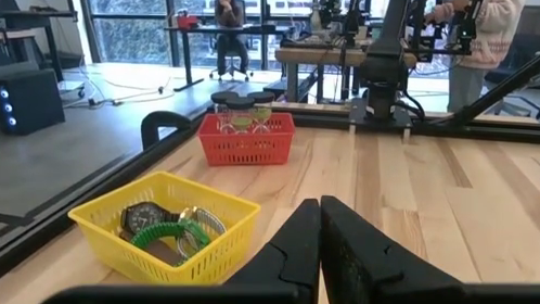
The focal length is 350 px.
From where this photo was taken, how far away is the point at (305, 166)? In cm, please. The point at (305, 166) appears at a camera distance of 56.4 centimeters.
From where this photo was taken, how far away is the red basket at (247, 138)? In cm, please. The red basket at (247, 138) appears at a camera distance of 54.5 centimeters.
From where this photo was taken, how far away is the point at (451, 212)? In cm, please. The point at (451, 212) appears at a camera distance of 43.1 centimeters.
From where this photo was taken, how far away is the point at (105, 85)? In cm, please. The point at (105, 85) appears at a camera distance of 477.5 centimeters.
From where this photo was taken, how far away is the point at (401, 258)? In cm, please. The point at (401, 258) appears at a camera distance of 6.5 centimeters.
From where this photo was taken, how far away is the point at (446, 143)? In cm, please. The point at (446, 143) appears at a camera distance of 64.3 centimeters.
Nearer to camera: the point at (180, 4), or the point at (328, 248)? For the point at (180, 4) versus the point at (328, 248), closer to the camera is the point at (328, 248).
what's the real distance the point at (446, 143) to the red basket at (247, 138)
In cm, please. Measured in 3D, the distance from the point at (446, 143) to the red basket at (247, 138) is 38.0 centimeters.
